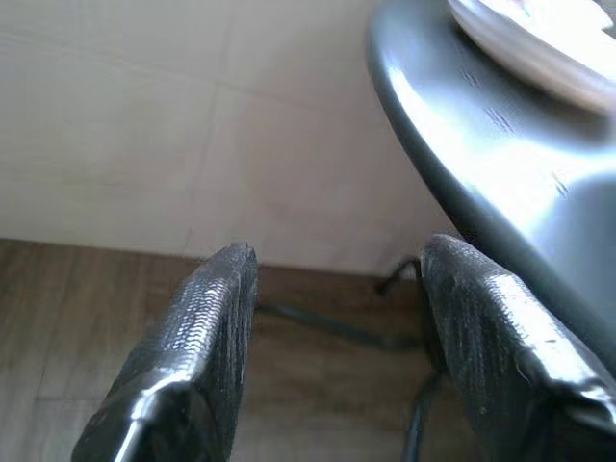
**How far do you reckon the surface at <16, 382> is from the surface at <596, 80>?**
Roughly 32.8 inches

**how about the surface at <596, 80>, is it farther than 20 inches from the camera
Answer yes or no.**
No

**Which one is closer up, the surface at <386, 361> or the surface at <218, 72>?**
The surface at <218, 72>

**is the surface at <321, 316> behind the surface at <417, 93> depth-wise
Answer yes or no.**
Yes

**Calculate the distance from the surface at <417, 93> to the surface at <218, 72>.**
Roughly 14.2 inches

